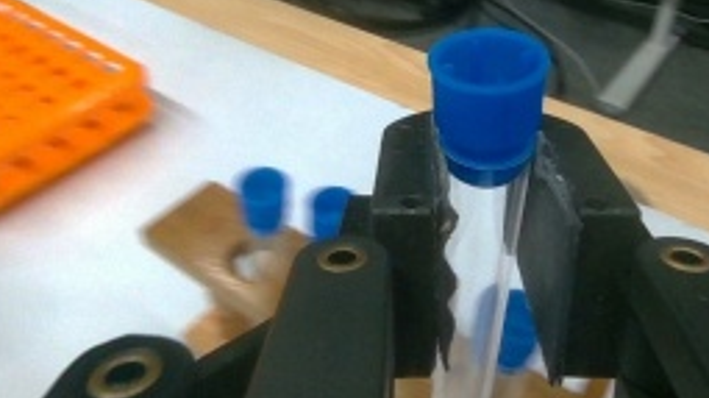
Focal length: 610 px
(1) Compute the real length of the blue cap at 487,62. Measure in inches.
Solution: 0.7 in.
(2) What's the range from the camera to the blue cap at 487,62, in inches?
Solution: 2.9 in.
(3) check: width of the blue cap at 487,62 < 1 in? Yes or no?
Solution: Yes.
